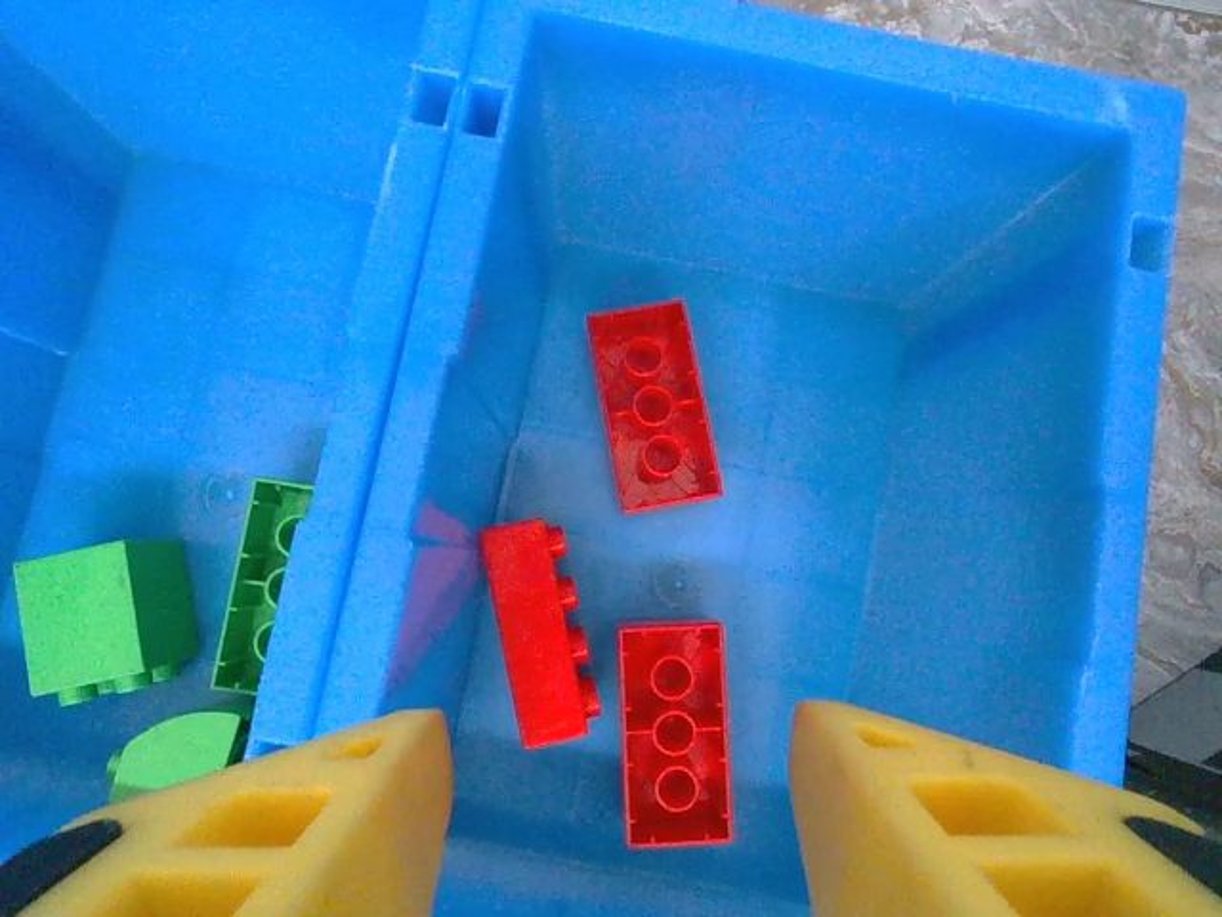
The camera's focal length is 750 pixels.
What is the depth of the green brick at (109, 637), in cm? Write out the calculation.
Real size ≈ 4.2 cm
Opposite edges: (93, 548), (120, 692)
Apparent size = √((120 - 93)² + (692 - 548)²) = 147 px
Depth = focal length · real size / apparent size = 750 · 4.2 / 147 = 21.4 cm
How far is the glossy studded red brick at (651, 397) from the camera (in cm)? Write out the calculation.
Real size ≈ 6.2 cm
Opposite edges: (634, 309), (673, 503)
Apparent size = √((673 - 634)² + (503 - 309)²) = 198 px
Depth = focal length · real size / apparent size = 750 · 6.2 / 198 = 23.5 cm
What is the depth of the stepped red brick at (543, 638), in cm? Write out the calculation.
Real size ≈ 6.3 cm
Opposite edges: (519, 521), (564, 740)
Apparent size = √((564 - 519)² + (740 - 521)²) = 224 px
Depth = focal length · real size / apparent size = 750 · 6.3 / 224 = 21.1 cm
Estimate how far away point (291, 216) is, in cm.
25.9
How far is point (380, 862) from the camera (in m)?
0.069
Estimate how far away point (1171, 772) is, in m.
0.216
